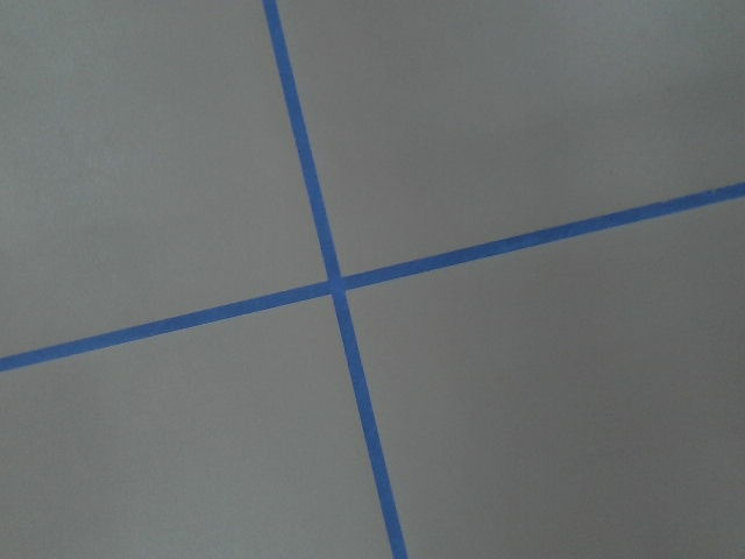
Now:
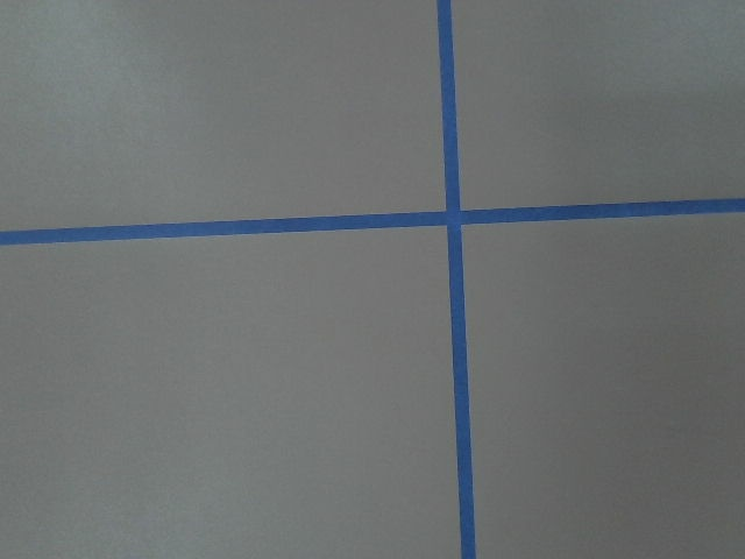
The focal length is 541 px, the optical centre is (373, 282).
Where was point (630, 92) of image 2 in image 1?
[485, 130]
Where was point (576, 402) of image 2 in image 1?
[491, 445]
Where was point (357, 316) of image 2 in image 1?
[261, 400]
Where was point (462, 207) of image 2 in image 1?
[343, 274]
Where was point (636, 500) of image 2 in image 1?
[569, 533]
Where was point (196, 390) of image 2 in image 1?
[118, 502]
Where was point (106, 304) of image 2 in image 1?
[18, 433]
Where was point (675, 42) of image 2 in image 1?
[520, 72]
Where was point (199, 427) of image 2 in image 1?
[128, 538]
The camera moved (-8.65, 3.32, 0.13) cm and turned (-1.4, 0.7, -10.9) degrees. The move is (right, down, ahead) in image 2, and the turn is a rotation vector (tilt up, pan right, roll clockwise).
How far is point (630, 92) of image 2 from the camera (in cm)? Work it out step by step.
Same point in image 1: (485, 130)
Lens distortion: small
Without the rotation = (485, 130) rotated by (1.4, -0.7, 10.9) degrees = (507, 140)
Disparity in x = 507 - 630 = -123 px
Pixels from centre = 507 - 373 = 134 px
Depth = (focal length * move right - pixels from centre * move ahead) / disparity = (541 * (-8.65) - 134 * 0.13) / (-123) = (-4679.65 - 17.42) / (-123) = -4697.07 / (-123) = 38.2 cm
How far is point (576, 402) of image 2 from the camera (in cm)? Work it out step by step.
Same point in image 1: (491, 445)
Lens distortion: small
Without the rotation = (491, 445) rotated by (1.4, -0.7, 10.9) degrees = (452, 449)
Disparity in x = 452 - 576 = -124 px
Pixels from centre = 452 - 373 = 79 px
Depth = (focal length * move right - pixels from centre * move ahead) / disparity = (541 * (-8.65) - 79 * 0.13) / (-124) = (-4679.65 - 10.27) / (-124) = -4689.92 / (-124) = 37.8 cm
